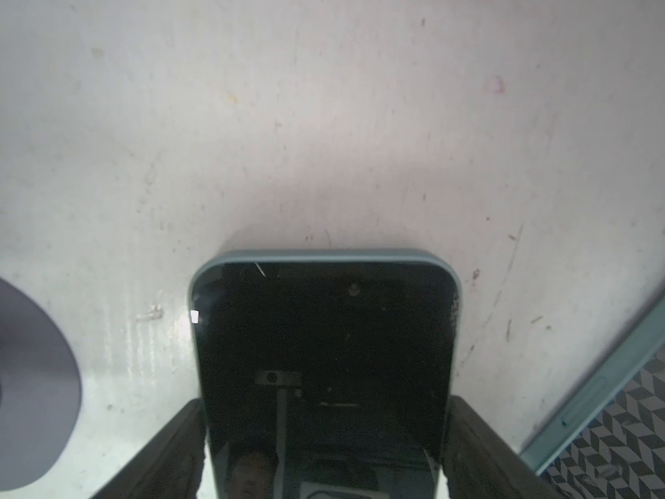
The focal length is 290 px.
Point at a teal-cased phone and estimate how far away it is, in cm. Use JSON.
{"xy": [323, 339], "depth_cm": 8.0}
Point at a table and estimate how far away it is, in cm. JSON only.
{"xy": [276, 112], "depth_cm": 7.4}
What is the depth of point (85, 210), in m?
0.08
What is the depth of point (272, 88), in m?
0.07
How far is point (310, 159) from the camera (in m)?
0.08
